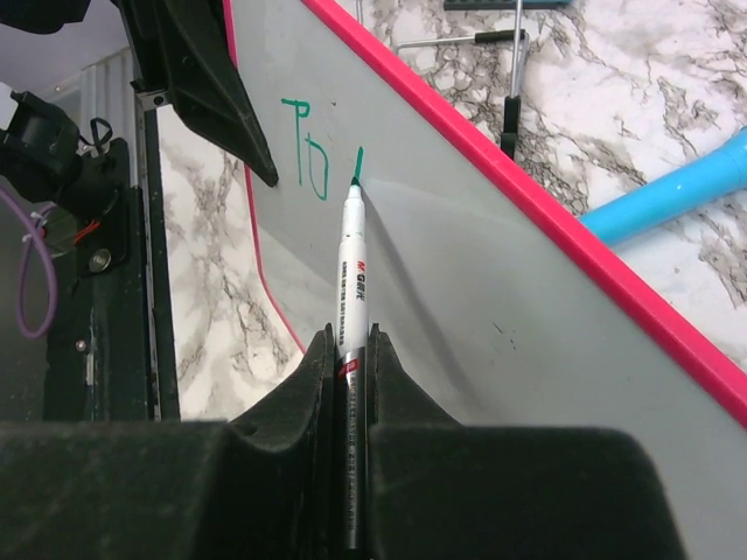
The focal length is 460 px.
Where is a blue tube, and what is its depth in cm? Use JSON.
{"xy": [714, 175], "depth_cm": 35.1}
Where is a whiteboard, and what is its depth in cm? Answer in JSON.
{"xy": [494, 312], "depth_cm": 14.2}
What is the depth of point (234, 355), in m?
0.445
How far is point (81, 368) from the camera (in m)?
0.487
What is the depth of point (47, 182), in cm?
47.3
